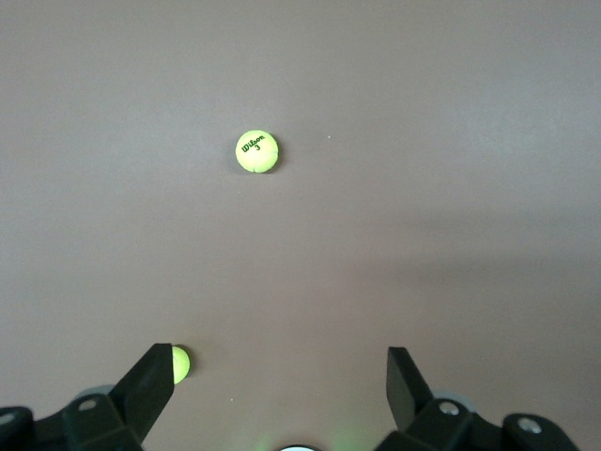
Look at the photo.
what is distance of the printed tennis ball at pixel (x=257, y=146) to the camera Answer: Looks like 57.9 centimetres.
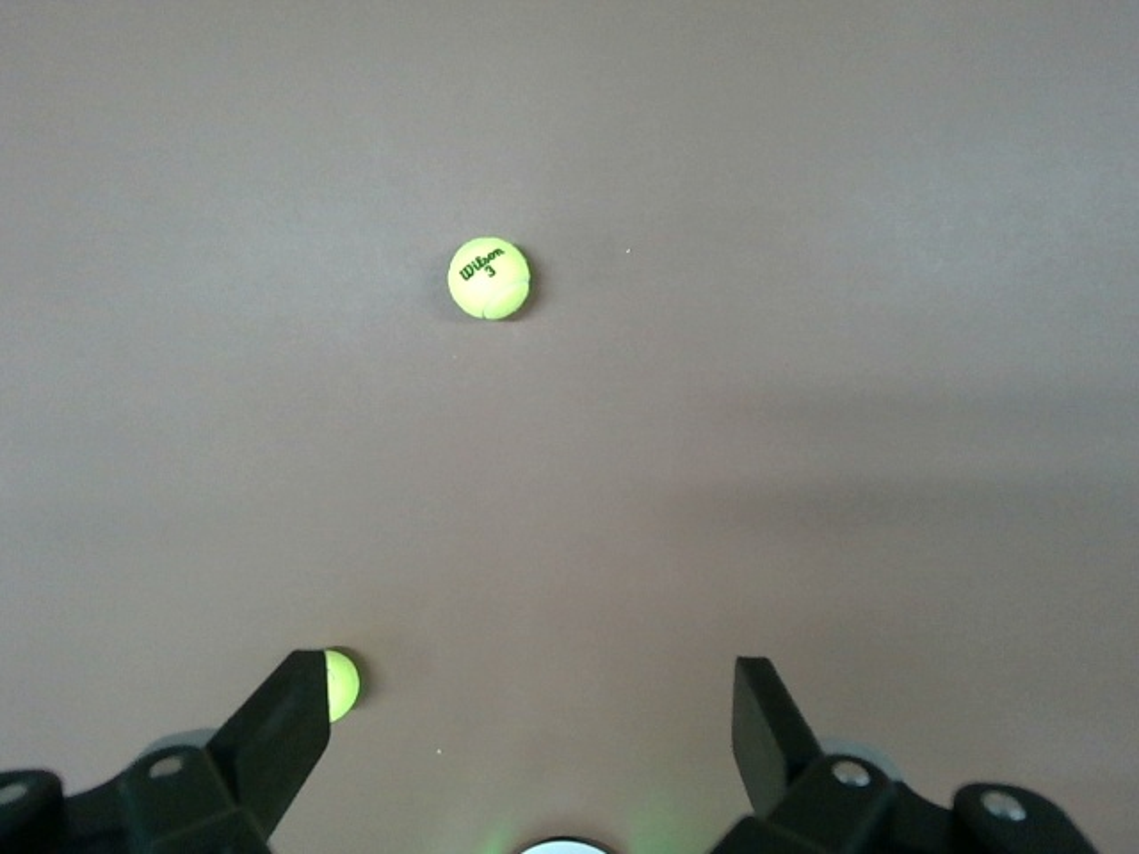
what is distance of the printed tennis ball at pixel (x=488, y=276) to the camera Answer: Looks like 56.8 centimetres.
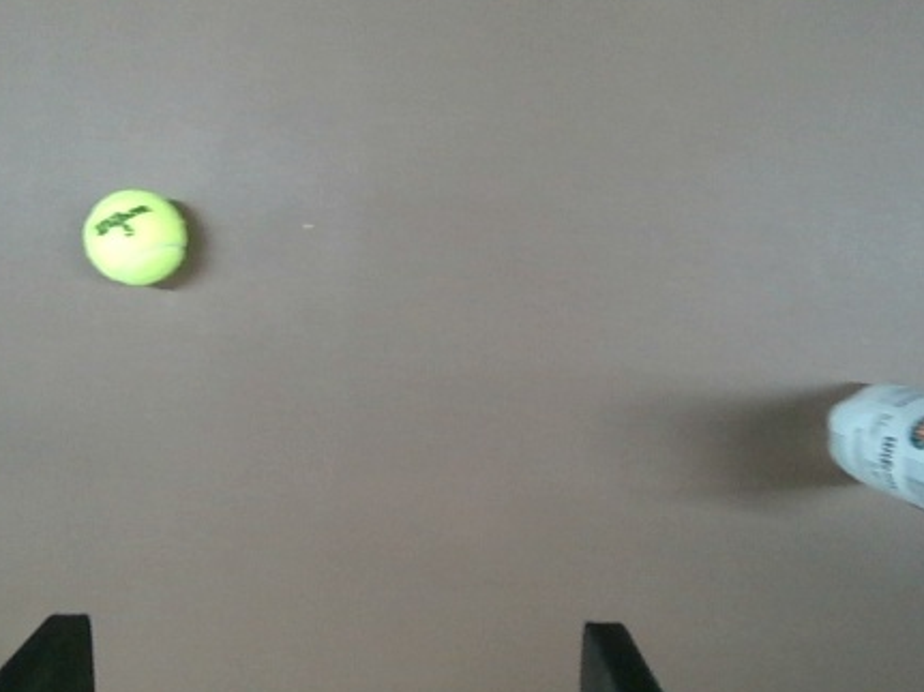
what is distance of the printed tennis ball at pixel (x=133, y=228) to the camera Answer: Looks like 58.1 centimetres.
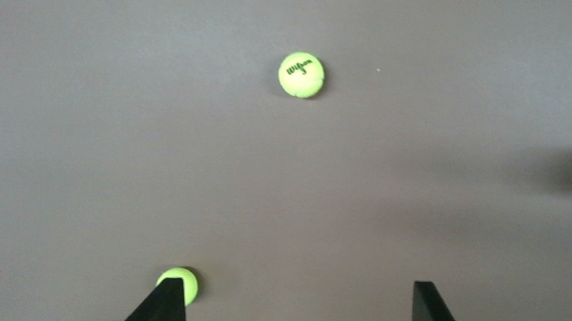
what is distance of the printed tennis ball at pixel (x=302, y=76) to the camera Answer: Looks like 58.0 centimetres.
